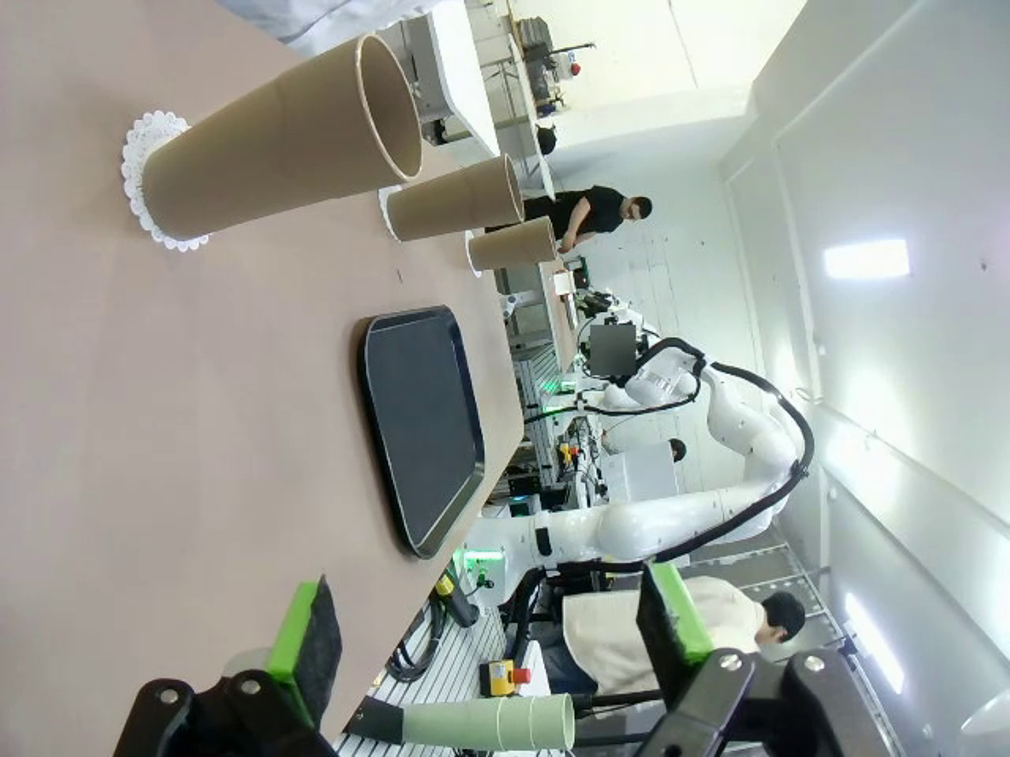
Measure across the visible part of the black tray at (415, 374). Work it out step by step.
True span ≈ 27.1 cm
Opposite edges: (401, 315), (448, 531)
Apparent span = √((448 - 401)² + (531 - 315)²) = 221 px
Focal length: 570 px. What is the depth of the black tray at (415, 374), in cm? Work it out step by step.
Distance = focal length · true span / apparent span = 570 · 27.1 / 221 = 69.9 cm
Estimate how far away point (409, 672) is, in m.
0.831
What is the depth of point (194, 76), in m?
0.326
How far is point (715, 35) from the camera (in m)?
4.090
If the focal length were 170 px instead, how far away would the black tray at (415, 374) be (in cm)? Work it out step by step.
Distance = focal length · true span / apparent span = 170 · 27.1 / 221 = 20.8 cm
